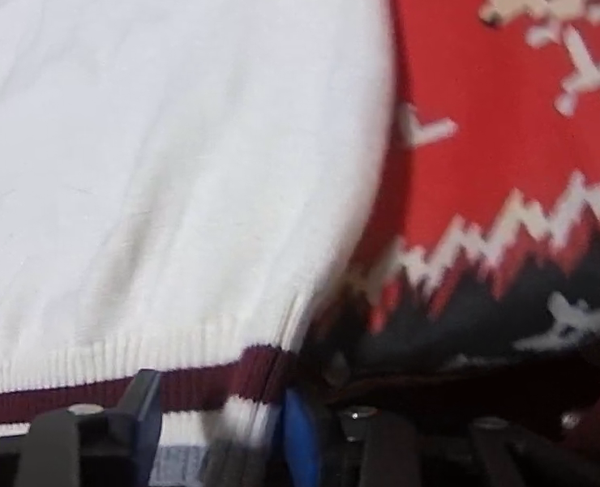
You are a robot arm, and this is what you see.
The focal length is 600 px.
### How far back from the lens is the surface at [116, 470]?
8.8 centimeters

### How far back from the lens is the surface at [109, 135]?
24.4 centimeters

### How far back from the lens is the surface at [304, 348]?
17.6 centimeters

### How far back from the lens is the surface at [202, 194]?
20.8 centimeters

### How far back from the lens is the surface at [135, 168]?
22.9 centimeters

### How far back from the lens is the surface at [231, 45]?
22.0 centimeters

